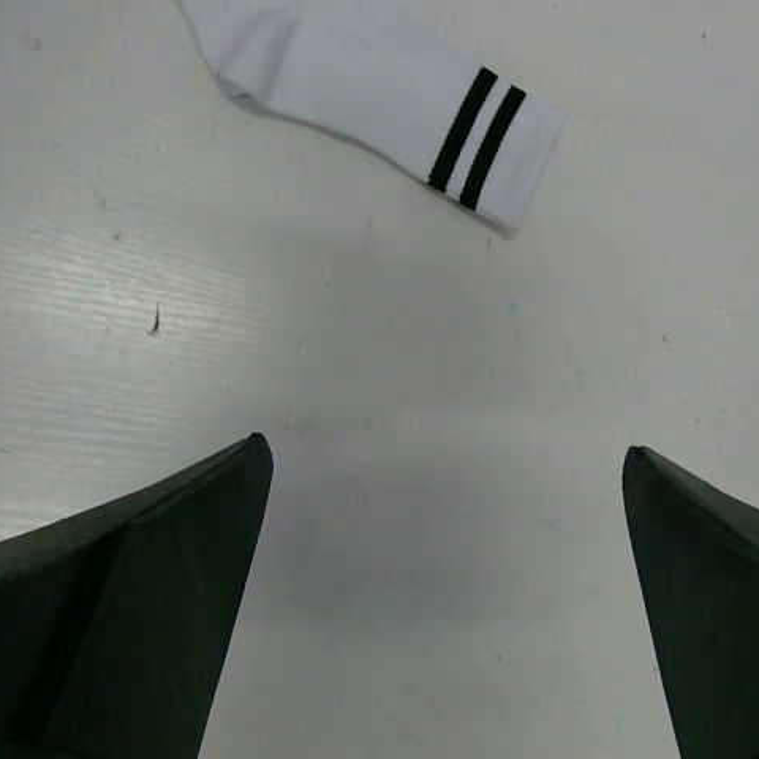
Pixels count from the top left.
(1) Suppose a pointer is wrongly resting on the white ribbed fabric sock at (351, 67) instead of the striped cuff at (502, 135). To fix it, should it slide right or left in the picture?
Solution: right
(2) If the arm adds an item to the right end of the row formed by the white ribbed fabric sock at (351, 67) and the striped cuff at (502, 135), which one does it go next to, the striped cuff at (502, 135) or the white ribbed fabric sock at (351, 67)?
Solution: the striped cuff
